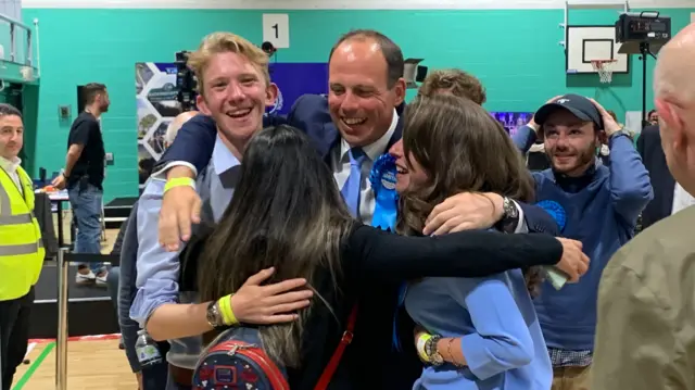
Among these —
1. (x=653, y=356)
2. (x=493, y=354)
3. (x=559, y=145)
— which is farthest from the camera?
(x=559, y=145)

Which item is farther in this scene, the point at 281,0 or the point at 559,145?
the point at 281,0

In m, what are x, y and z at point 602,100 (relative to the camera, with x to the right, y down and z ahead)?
(4.32, -1.60, 11.32)

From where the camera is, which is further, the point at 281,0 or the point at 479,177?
the point at 281,0

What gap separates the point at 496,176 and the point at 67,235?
360 inches

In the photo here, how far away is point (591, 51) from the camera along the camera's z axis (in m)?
11.2

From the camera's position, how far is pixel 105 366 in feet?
16.0

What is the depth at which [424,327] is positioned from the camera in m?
1.48

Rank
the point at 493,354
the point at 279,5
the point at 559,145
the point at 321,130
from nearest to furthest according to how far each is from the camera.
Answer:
the point at 493,354
the point at 321,130
the point at 559,145
the point at 279,5

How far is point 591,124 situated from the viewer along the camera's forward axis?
2.44 metres

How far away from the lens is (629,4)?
11.2 metres

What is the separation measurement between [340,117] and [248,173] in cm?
55

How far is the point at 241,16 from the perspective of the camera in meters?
10.9

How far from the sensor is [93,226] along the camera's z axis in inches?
287

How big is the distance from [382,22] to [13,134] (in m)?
7.60

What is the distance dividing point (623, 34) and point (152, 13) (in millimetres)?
7134

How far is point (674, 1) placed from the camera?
37.0 feet

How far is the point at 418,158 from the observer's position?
1519 mm

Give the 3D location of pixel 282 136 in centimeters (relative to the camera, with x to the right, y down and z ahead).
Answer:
(-15, -13, 151)

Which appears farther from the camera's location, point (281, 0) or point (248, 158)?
point (281, 0)

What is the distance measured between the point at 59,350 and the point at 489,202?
3.05m

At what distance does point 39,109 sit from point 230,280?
1043 cm

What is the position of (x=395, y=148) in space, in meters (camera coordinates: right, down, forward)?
(0.13, -0.12, 1.76)
